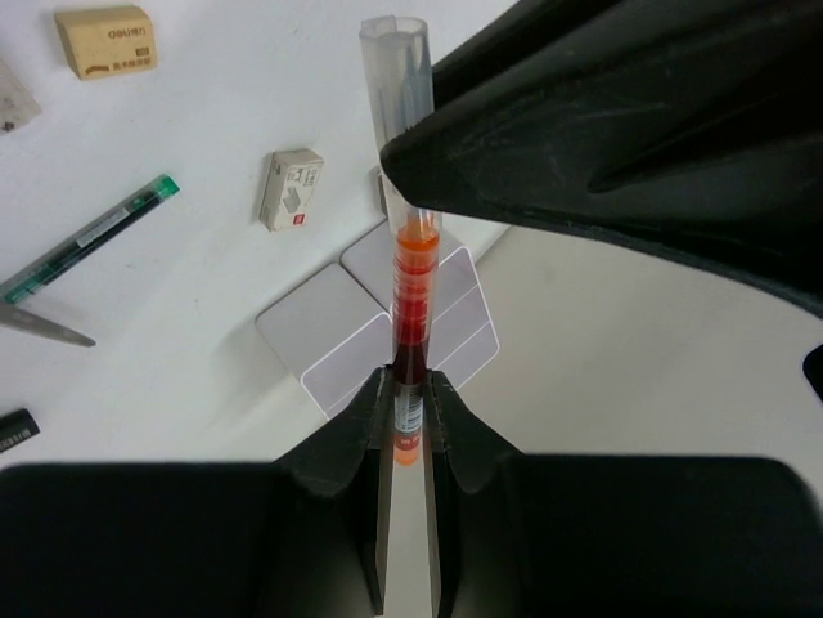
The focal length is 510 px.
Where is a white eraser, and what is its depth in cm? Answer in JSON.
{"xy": [296, 168], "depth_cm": 31.8}
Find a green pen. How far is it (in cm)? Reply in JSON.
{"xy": [135, 206], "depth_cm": 26.7}
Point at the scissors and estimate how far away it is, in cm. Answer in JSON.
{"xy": [44, 325], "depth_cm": 26.7}
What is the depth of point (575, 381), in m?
0.65
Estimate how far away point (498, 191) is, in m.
0.09
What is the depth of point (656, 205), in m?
0.09
